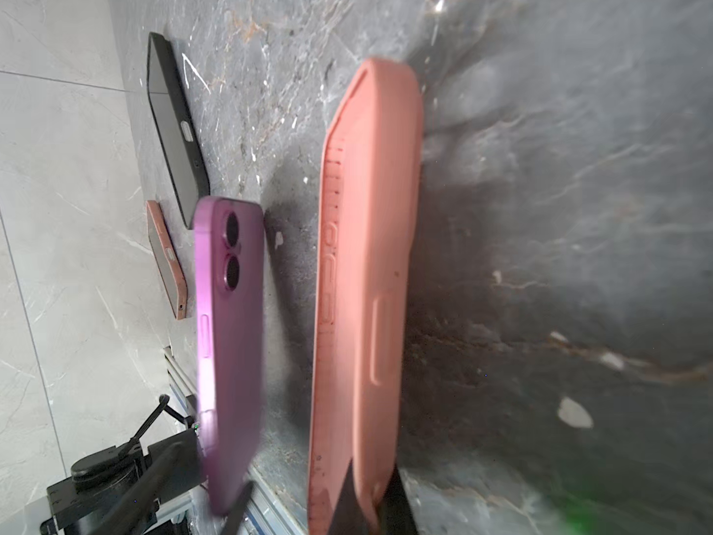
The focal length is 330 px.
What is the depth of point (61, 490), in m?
0.32
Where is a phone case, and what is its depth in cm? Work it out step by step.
Location: (155, 215)
Endpoints: (146, 200), (185, 315)
Apparent size = √((185 - 146)² + (315 - 200)²) = 121 px
Real size ≈ 15.4 cm
Distance from the camera = focal length · real size / apparent size = 330 · 15.4 / 121 = 42.0 cm
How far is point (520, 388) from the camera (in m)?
0.09
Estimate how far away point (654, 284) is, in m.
0.07
